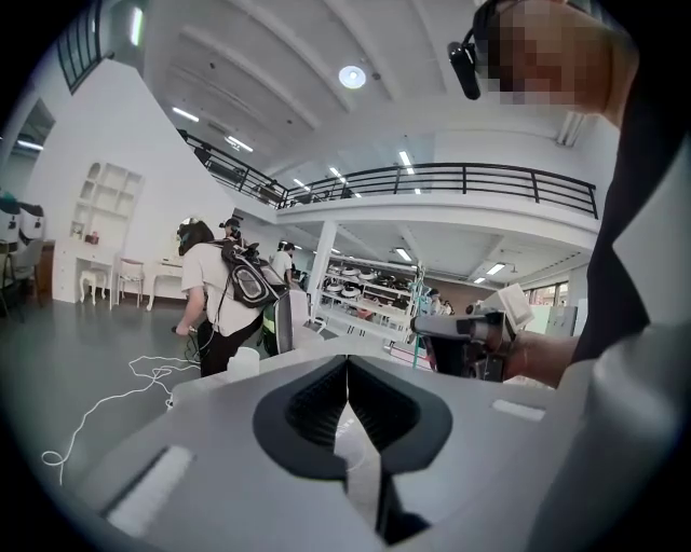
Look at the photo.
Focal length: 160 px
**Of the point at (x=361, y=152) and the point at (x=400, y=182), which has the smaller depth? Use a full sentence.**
For the point at (x=361, y=152) versus the point at (x=400, y=182), closer to the camera is the point at (x=400, y=182).

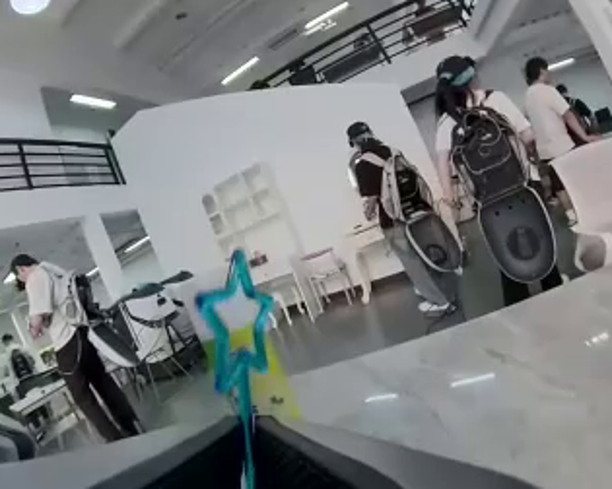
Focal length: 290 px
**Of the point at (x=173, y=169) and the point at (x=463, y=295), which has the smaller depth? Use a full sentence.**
For the point at (x=173, y=169) versus the point at (x=463, y=295), closer to the camera is the point at (x=463, y=295).

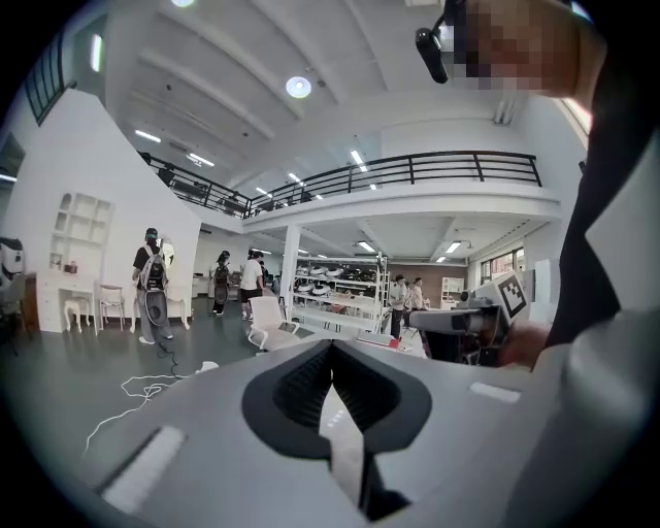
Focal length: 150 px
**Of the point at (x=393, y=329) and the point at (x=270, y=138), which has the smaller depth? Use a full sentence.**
For the point at (x=393, y=329) versus the point at (x=270, y=138), closer to the camera is the point at (x=393, y=329).

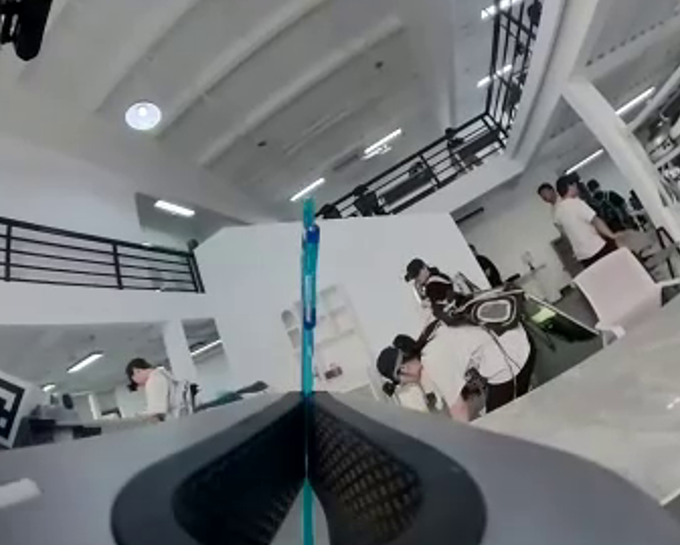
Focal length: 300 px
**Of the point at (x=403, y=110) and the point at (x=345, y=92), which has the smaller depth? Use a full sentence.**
For the point at (x=403, y=110) versus the point at (x=345, y=92), closer to the camera is the point at (x=345, y=92).

